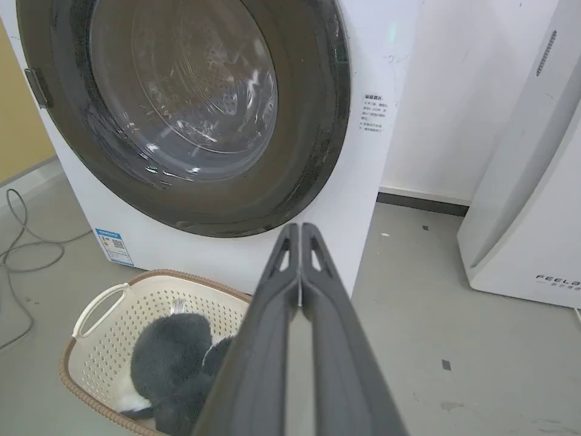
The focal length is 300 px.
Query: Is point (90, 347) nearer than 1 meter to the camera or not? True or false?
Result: true
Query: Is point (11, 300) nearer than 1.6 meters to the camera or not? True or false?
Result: true
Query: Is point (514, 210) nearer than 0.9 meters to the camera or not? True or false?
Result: true
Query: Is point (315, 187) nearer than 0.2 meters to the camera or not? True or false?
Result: false
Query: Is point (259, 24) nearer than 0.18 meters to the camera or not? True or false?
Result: false
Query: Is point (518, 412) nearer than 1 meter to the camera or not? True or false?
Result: true
